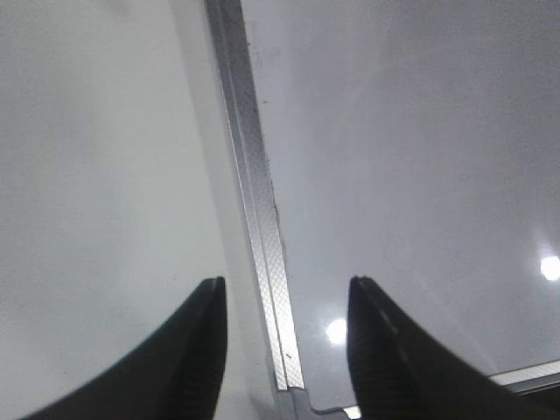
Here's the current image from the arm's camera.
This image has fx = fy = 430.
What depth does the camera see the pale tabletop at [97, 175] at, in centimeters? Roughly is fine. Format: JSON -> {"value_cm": 25}
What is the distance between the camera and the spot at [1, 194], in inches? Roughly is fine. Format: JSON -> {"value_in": 10}
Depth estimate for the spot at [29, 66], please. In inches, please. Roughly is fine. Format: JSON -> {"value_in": 9}
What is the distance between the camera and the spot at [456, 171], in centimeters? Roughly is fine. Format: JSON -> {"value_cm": 26}
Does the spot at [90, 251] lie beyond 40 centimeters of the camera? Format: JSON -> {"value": false}
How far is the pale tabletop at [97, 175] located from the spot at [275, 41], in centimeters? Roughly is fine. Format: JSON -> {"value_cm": 13}
